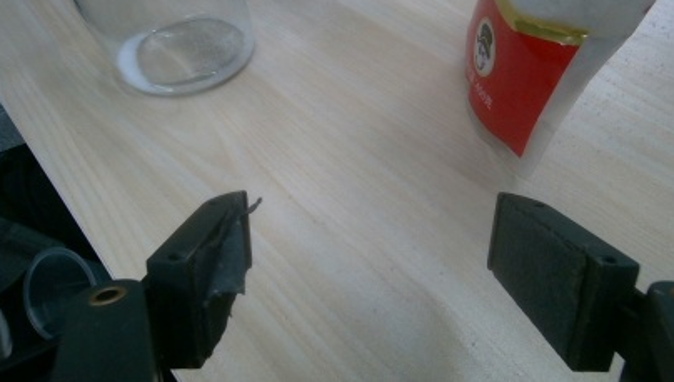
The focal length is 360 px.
Measure pixel (47, 144) to the sugar pouch at pixel (536, 74), straight line. If it isn't there, say can't see it.
=> Approximately 21.6 cm
